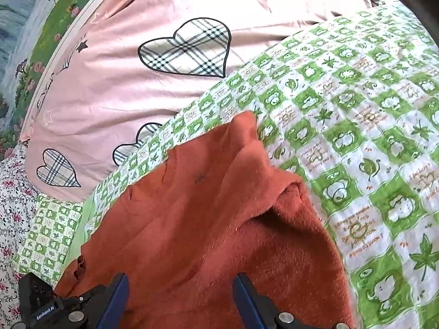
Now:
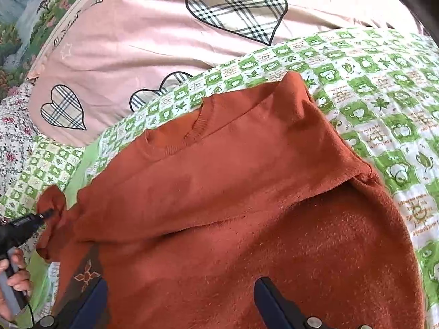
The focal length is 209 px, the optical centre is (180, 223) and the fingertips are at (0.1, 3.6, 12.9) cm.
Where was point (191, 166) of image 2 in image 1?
[163, 220]
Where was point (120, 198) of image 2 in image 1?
[115, 251]
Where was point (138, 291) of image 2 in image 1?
[132, 326]
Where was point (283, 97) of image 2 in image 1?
[231, 139]
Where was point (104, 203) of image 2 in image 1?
[103, 256]
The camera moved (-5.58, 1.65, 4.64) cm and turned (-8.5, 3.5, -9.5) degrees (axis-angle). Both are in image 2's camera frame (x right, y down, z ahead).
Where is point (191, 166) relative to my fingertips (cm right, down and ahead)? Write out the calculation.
Same point in image 1: (163, 220)
Lens distortion: small
Without the rotation = (163, 220) rotated by (8.5, -3.5, 9.5) degrees = (153, 185)
Disparity in x = 153 - 191 = -38 px
Pixels from centre = 153 - 180 = -27 px
Depth = (focal length * move right - pixels from centre * move ahead) / disparity = (209 * (-5.58) - (-27) * 4.64) / (-38) = (-1166.22 - (-125.28)) / (-38) = -1040.94 / (-38) = 27.4 cm
Right of the camera = (x - centre x) * depth / focal length = (191 - 180) * 27.4 / 209 = 1.4 cm
Down from the camera = (y - centre y) * depth / focal length = (166 - 223) * 27.4 / 209 = -7.5 cm
From the fingertips = (right, down, depth) - fingertips = (1.4, -7.5, 27.4) - (0.1, 3.6, 12.9) = (1.3, -11.1, 14.5) cm
If I closed now, would that point be between the fingertips? no
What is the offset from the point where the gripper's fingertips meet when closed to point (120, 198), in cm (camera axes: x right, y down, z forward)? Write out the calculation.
Same point in image 1: (115, 251)
Lens distortion: too large to triangulate
Depth by eye: about 32.6 cm
Right of the camera: about -9.6 cm
Down from the camera: about -4.0 cm
From the fingertips = (right, down, depth) - fingertips = (-9.6, -4.0, 32.6) - (0.1, 3.6, 12.9) = (-9.7, -7.6, 19.7) cm
If I closed now, would that point be between the fingertips? no
